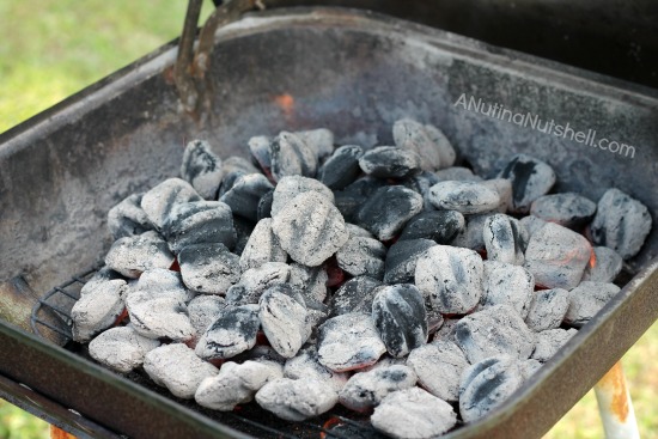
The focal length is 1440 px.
1. Guess how far the ash-covered briquette at (236, 384) is from the lens.
A. 924 millimetres
B. 427 millimetres
A.
2. Let me know the depth of the black charcoal at (494, 334).
A. 957 millimetres
B. 129 millimetres
C. 252 millimetres
D. 491 millimetres
A.
3. Estimate the actual length of the ash-covered briquette at (236, 384).
A. 58 millimetres
B. 88 millimetres
C. 39 millimetres
D. 26 millimetres
A.
